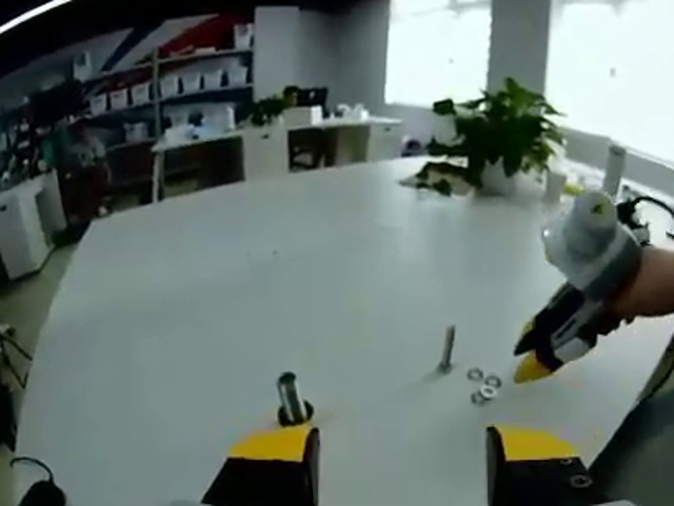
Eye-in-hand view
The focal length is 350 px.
need distance the point at 117,132 to the point at 615,117
I need it in m.
5.71

Quick one: the point at 434,74 nearer the lens than the point at 580,224?
no

I want to know how far the point at 117,132 is from the camera. I need it in m.
4.09

Estimate, in the real 3D scene, the distance from the point at 335,127 to the point at 602,416. I need it in m.
3.61

How much more depth does the point at 335,127 have than the point at 615,117 (m)?
1.73

